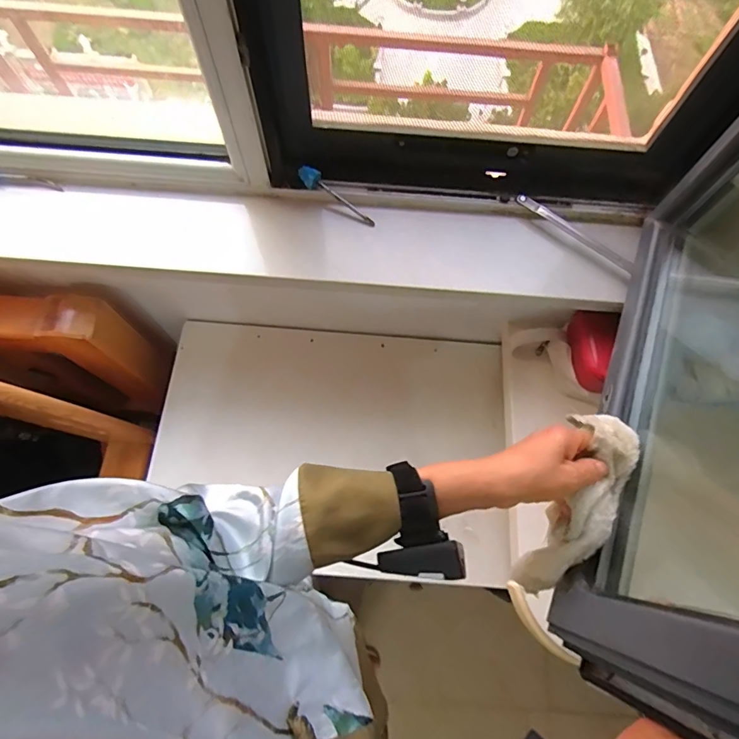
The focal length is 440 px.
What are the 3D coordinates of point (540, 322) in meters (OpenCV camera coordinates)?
(0.279, -0.077, 0.722)

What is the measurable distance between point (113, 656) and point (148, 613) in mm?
24

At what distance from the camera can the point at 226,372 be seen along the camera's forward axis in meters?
0.758

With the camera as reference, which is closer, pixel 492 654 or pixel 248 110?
pixel 248 110

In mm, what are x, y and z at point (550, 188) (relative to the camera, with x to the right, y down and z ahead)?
(260, -259, 634)

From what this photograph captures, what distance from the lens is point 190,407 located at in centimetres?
73.0

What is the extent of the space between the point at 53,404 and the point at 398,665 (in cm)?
115.8

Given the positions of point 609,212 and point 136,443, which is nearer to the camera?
point 609,212

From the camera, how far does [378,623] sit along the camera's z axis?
1307mm

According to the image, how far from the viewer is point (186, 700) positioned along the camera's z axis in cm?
24.6

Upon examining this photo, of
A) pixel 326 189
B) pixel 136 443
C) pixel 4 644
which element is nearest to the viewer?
pixel 4 644

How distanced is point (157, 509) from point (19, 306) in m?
0.547

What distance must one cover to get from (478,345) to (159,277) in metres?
0.521

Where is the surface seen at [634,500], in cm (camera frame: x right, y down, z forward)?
(24.9, 12.3, 41.6)

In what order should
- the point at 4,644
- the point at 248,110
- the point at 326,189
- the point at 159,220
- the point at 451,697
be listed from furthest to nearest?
the point at 451,697 > the point at 159,220 > the point at 326,189 > the point at 248,110 > the point at 4,644

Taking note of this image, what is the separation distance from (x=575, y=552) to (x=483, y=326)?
1.413 ft

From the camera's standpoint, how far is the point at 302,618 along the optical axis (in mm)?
340

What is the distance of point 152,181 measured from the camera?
2.032 ft

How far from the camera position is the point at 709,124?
552 mm

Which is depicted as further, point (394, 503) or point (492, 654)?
point (492, 654)

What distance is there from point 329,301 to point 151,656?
0.520 m

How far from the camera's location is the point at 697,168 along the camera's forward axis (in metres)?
0.492

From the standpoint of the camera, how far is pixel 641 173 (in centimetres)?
60.6
